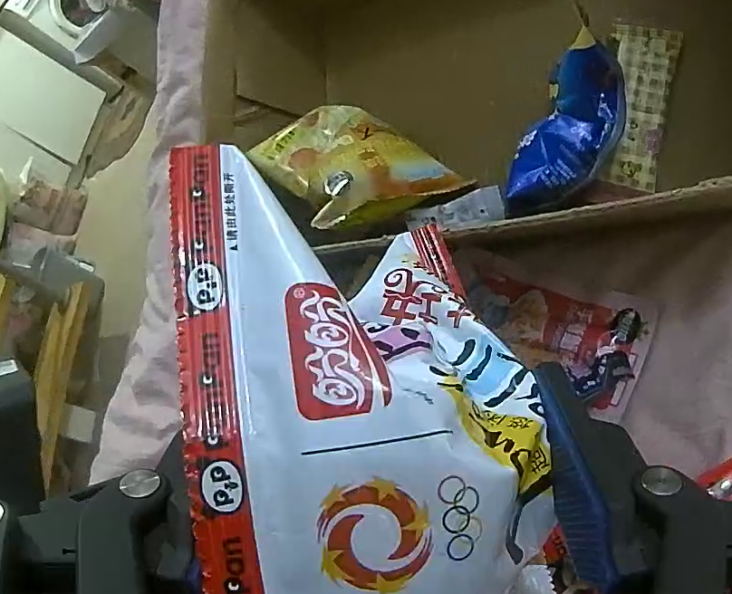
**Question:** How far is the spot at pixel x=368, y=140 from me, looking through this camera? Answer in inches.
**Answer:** 11.1 inches.

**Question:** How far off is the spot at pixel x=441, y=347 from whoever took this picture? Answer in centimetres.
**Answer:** Looks like 11.1 centimetres.

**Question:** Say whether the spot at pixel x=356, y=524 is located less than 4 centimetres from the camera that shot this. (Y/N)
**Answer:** N

